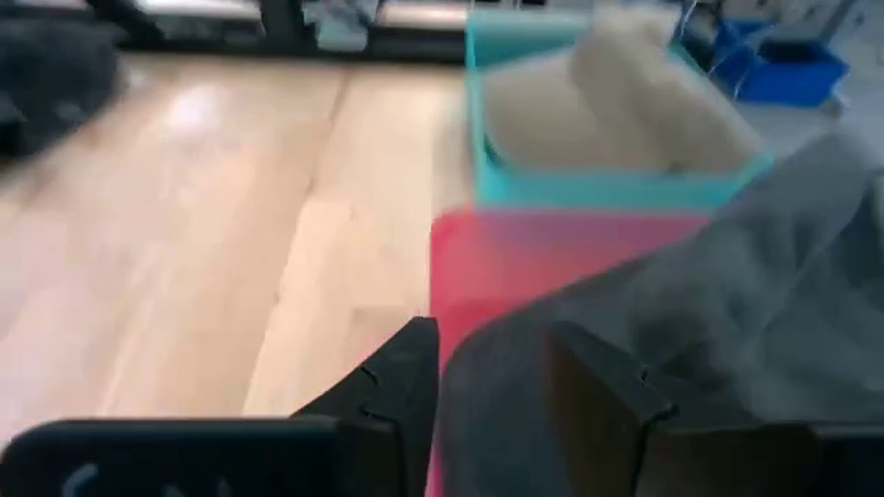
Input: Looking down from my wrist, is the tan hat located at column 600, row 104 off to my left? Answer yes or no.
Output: No.
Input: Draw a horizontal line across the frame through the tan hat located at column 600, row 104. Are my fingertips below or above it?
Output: In the frame, the fingertips are below the tan hat located at column 600, row 104.
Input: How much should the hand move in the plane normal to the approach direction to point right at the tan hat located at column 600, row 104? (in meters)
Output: It's 0.099 m to the right and 0.043 m up.
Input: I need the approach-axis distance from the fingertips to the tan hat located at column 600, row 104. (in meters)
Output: That'd be 0.241 m.
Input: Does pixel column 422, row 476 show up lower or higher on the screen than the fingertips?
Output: Pixel column 422, row 476 is lower in the photo.
